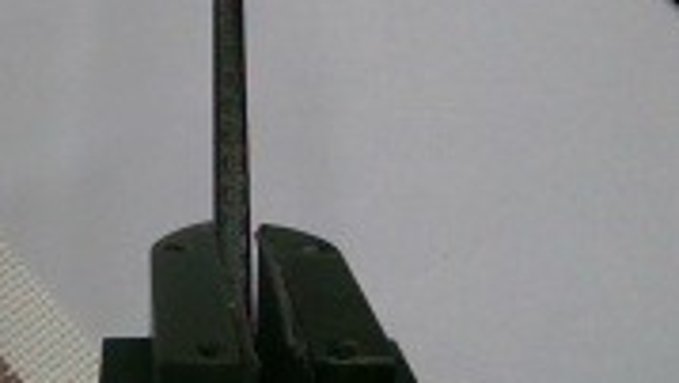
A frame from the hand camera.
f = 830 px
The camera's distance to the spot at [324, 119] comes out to 192 mm.
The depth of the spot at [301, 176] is 184 mm.
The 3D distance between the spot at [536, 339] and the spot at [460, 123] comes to 53 mm.
